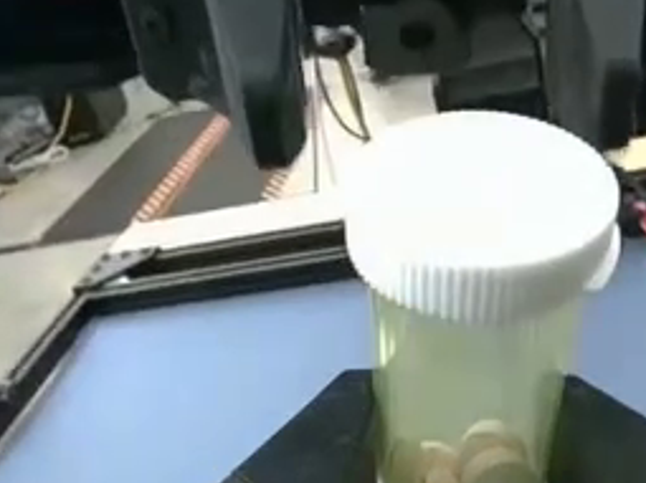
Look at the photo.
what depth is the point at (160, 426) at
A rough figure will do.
roughly 21 in
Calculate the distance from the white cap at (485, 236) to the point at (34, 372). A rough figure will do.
roughly 24 in
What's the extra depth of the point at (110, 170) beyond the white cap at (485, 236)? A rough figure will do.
roughly 144 in
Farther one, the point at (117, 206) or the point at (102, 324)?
the point at (117, 206)
